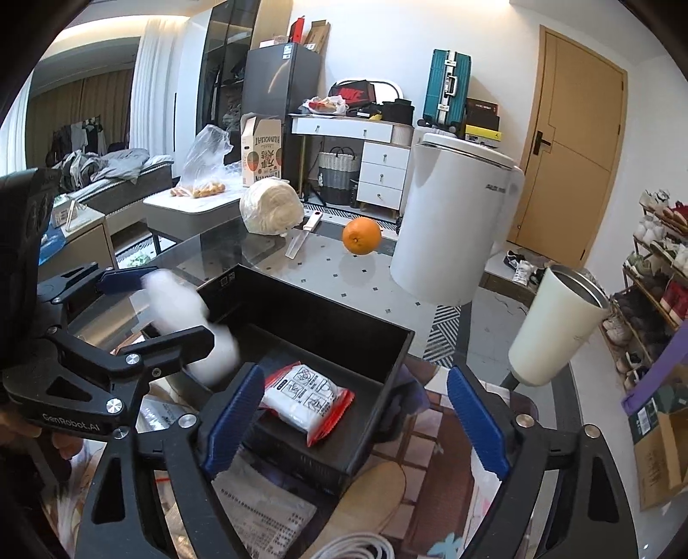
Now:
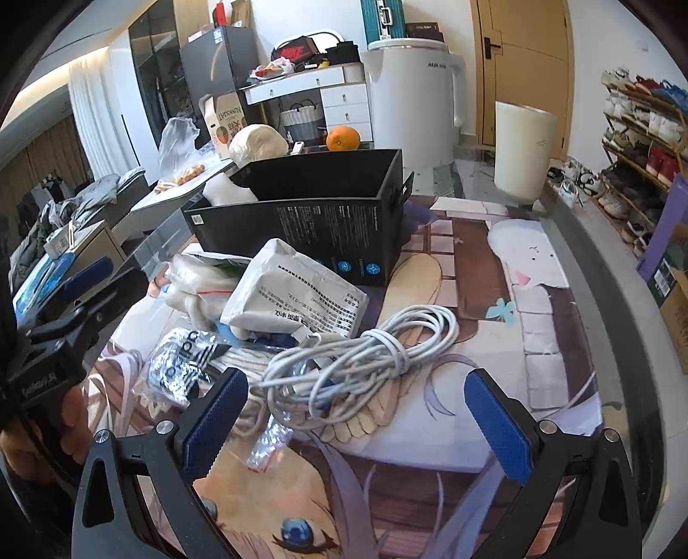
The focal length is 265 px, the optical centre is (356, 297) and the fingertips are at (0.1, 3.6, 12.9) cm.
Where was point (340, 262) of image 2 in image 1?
[296, 473]
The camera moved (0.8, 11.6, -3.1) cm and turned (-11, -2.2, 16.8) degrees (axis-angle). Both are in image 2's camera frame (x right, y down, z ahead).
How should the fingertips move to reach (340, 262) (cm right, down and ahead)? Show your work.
Same point in image 1: (296, 473)
Lens distortion: too large to triangulate
Depth ~ 19.0 cm
Right of the camera = (x - centre x) * depth / focal length = (340 - 356) * 19.0 / 265 = -1.1 cm
Down from the camera = (y - centre y) * depth / focal length = (262 - 297) * 19.0 / 265 = -2.5 cm
Offset = (right, down, depth) - fingertips = (-1.1, -2.5, 19.0) - (0.1, 3.6, 12.9) = (-1.2, -6.1, 6.1) cm
If I closed now, would that point be between the fingertips? no
